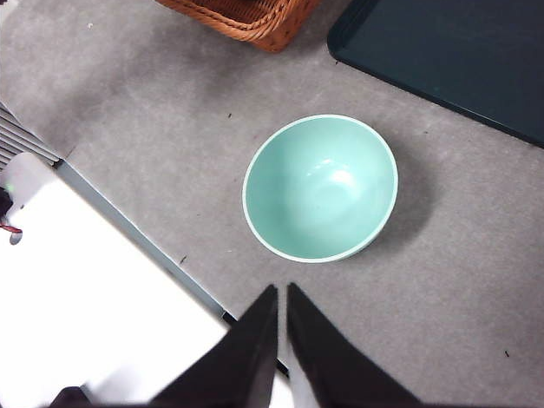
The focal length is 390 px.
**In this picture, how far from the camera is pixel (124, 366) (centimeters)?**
approx. 35.9 centimeters

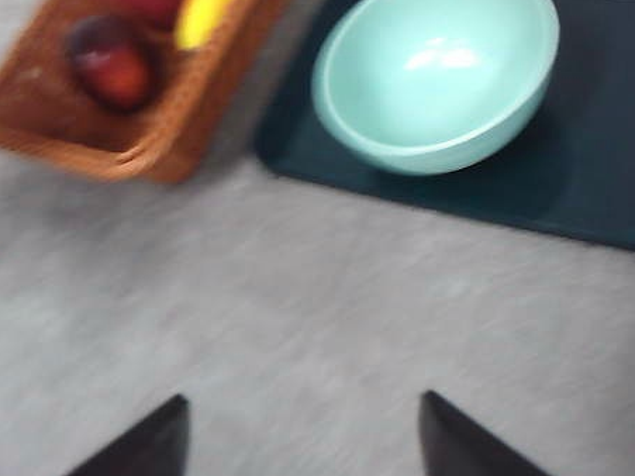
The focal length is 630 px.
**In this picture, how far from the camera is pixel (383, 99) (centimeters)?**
approx. 37.6 centimeters

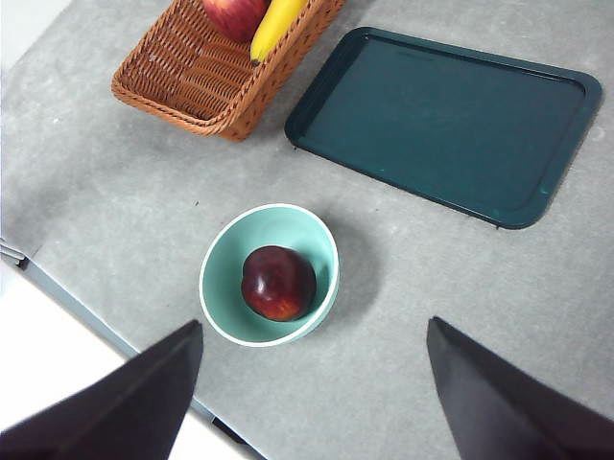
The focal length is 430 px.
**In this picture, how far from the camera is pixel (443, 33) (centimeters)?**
approx. 45.8 centimeters

